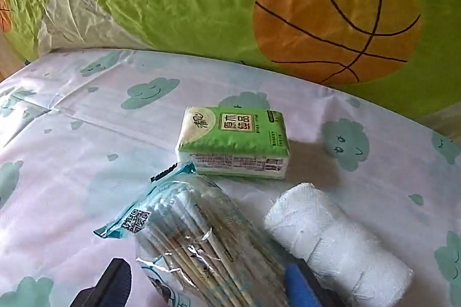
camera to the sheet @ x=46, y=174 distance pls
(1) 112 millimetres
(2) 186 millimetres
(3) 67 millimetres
(2) 186 millimetres

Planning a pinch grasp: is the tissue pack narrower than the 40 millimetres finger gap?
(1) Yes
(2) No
(2) No

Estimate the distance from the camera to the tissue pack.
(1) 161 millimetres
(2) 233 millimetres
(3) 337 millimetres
(1) 161 millimetres

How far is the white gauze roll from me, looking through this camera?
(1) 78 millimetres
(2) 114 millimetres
(2) 114 millimetres

